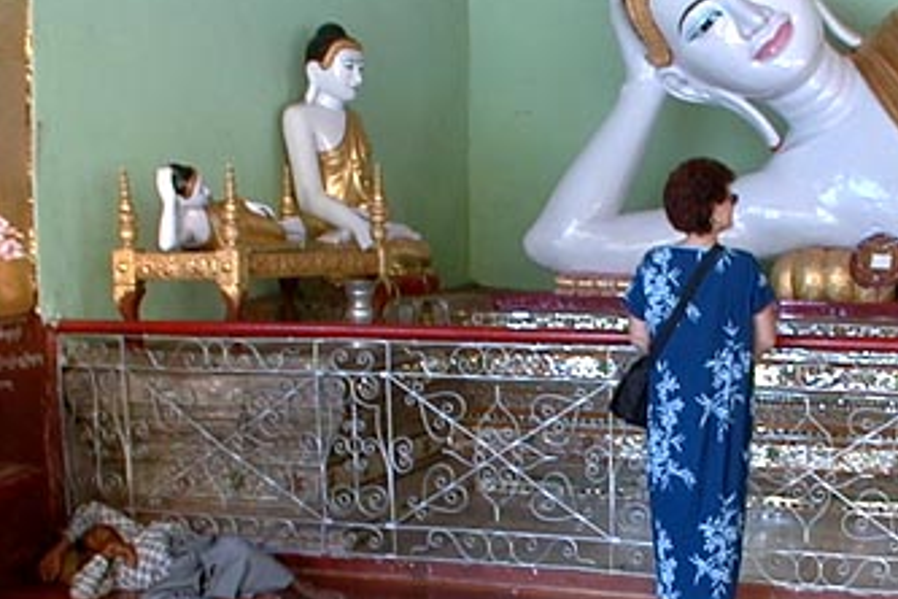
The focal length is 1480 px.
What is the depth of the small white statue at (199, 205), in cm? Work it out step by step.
Endpoints: (157, 229), (289, 229)
Actual size ~ 35.9 cm
Size in the image = 289 - 157 = 132 px
Distance = focal length * actual size / size in the image = 1480 * 35.9 / 132 = 402.5 cm
